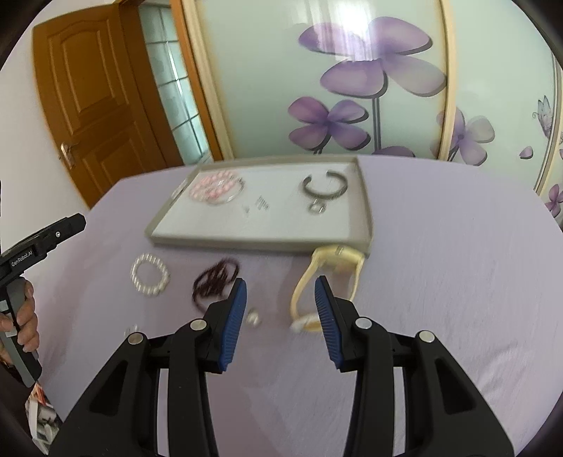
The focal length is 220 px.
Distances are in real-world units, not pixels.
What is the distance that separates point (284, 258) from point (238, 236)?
71 mm

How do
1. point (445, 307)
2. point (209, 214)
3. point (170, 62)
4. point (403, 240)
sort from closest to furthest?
point (445, 307)
point (403, 240)
point (209, 214)
point (170, 62)

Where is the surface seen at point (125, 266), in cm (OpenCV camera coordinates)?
(-23.4, 5.8, 26.3)

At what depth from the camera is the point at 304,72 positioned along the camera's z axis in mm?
545

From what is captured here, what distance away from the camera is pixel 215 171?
398mm

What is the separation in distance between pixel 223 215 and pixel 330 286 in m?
0.185

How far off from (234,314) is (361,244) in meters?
0.153

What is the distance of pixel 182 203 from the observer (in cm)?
34.4

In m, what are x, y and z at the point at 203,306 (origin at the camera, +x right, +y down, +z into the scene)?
(-0.080, 0.081, 0.204)

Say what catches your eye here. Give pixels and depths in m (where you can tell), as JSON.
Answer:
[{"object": "small ring", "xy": [317, 207]}, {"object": "dark red bead string", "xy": [214, 277]}, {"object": "pink bead bracelet", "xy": [211, 186]}, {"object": "white pearl bracelet", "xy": [149, 274]}, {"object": "wooden door", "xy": [95, 98]}, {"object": "grey tray", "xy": [259, 242], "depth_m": 0.227}]

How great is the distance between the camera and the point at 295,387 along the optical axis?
138 millimetres

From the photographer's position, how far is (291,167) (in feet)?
1.191

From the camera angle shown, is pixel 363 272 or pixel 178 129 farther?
pixel 178 129

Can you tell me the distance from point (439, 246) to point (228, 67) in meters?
0.752

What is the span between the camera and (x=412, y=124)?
576 mm

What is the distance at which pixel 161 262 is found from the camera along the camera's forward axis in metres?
0.252

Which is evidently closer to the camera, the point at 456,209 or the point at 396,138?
the point at 456,209

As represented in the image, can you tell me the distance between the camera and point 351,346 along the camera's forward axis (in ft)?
0.230
